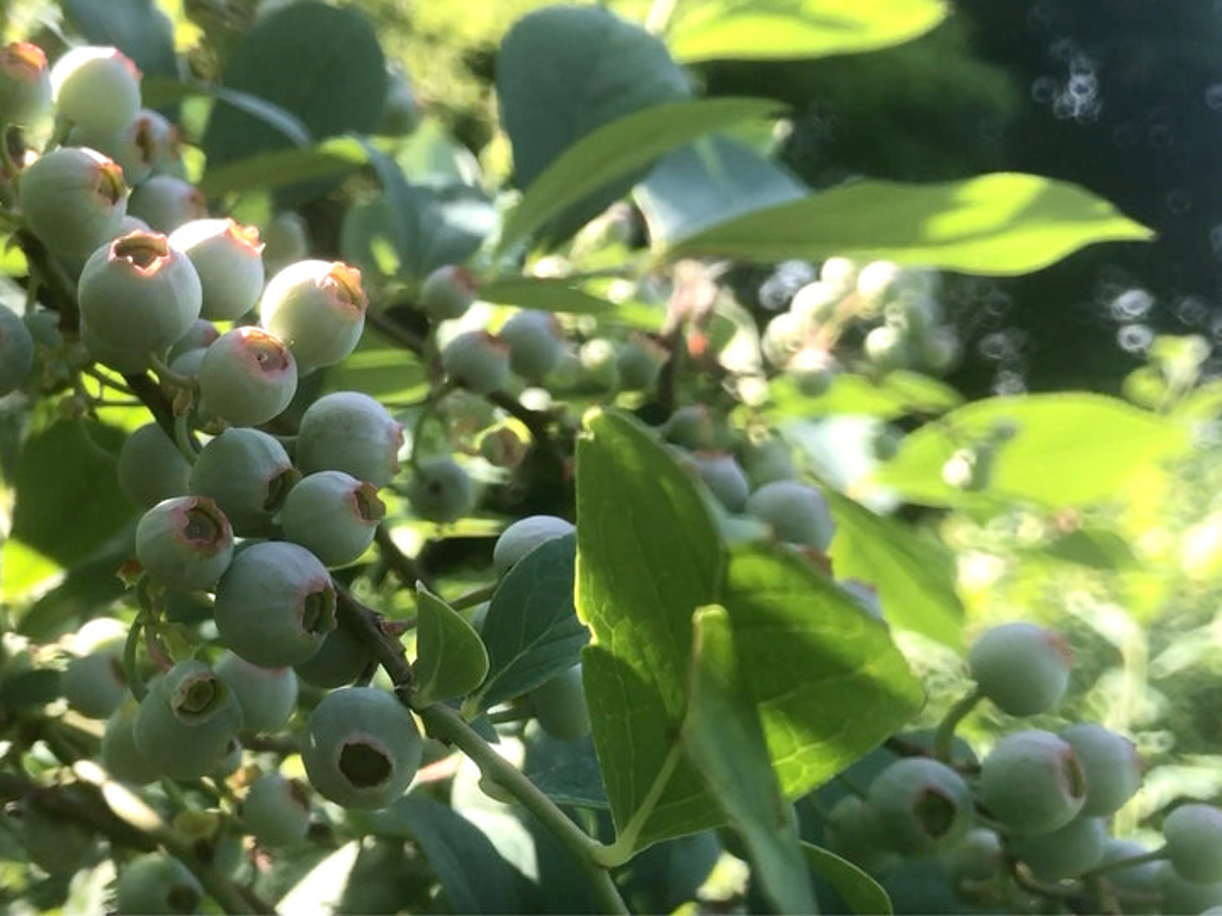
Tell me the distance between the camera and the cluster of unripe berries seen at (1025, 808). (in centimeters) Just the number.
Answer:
20.2
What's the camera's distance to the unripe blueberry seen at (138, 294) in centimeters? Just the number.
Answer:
16.4
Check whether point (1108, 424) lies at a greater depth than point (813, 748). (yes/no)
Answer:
yes
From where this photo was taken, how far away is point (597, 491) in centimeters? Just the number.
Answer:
14.8
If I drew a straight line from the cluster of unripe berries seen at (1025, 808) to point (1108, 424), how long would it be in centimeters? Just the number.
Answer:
11.5
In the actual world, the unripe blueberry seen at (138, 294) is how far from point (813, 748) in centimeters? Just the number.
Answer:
6.3
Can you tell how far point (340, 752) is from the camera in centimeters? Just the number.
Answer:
16.3
